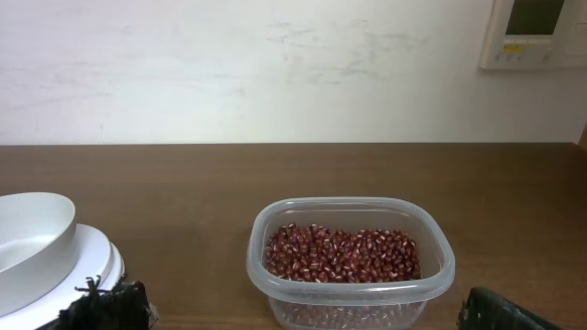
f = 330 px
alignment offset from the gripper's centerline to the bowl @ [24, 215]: Left by 27 cm, down by 8 cm
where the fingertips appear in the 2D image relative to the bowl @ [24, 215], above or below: Below
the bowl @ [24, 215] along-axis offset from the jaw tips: 19 cm
